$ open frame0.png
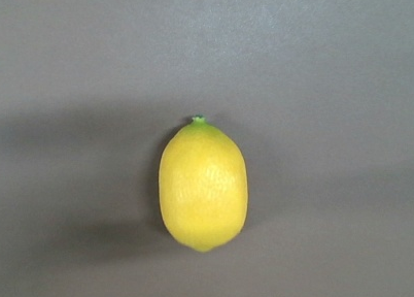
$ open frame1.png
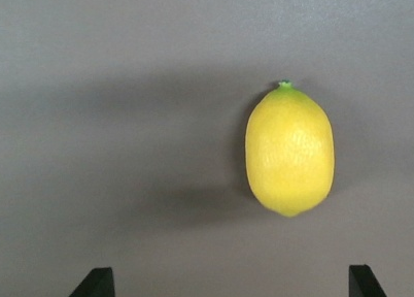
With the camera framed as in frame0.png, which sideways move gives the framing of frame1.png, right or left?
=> left
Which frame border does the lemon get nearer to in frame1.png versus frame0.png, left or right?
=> right
